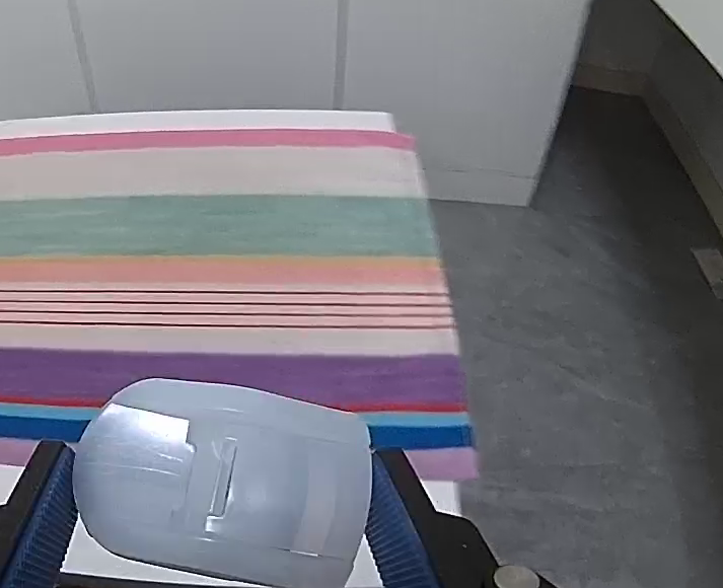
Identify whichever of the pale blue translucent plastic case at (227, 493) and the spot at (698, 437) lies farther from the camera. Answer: the spot at (698, 437)
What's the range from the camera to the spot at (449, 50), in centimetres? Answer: 104.4 centimetres
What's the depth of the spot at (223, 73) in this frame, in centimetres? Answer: 105.1 centimetres
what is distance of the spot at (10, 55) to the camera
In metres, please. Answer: 0.958 metres
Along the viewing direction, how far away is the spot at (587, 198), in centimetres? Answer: 138.8 centimetres
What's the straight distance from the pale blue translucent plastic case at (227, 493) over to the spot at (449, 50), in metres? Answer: 1.057 metres
